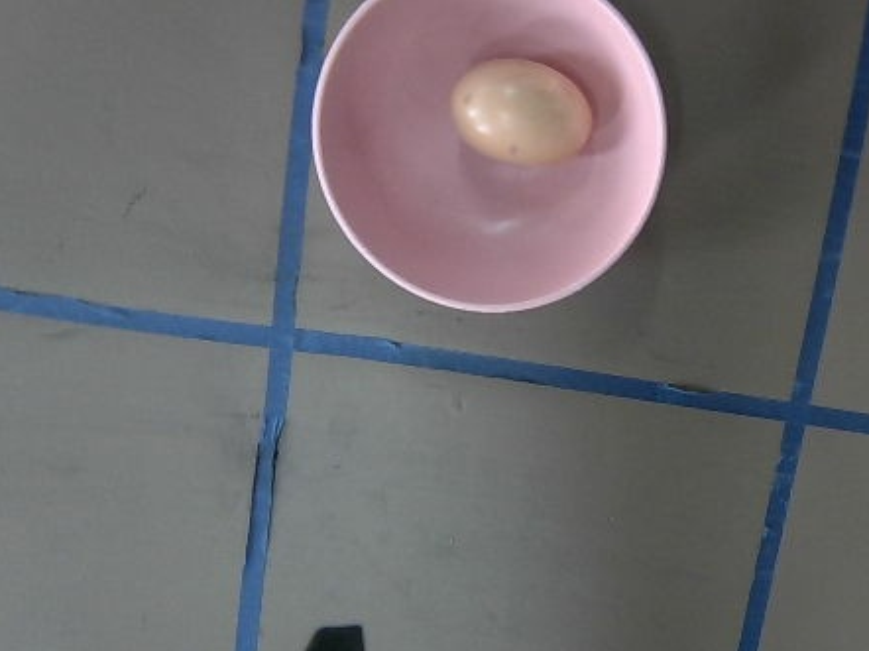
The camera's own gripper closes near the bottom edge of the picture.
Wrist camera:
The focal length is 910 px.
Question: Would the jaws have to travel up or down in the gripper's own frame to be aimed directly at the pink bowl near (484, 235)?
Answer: up

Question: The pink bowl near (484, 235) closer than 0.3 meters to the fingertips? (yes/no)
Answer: Yes

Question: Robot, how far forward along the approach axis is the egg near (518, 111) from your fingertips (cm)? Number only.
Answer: 21.4

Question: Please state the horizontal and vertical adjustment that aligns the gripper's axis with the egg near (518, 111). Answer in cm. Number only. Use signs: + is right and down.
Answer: (-3.1, -11.7)

